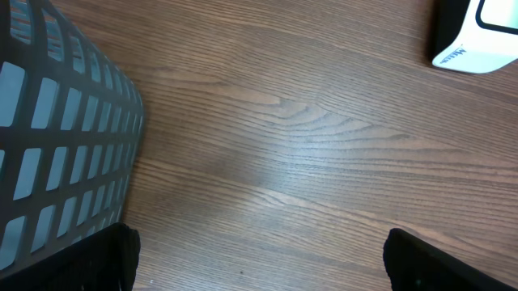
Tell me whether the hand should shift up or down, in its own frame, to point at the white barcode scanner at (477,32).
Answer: In the gripper frame, pointing straight at the white barcode scanner at (477,32) requires the gripper to move up.
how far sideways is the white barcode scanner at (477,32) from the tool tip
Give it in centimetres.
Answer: Roughly 25.1 cm to the right for the white barcode scanner at (477,32).
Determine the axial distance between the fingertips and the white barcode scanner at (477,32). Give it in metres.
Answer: I'd say 0.256 m.
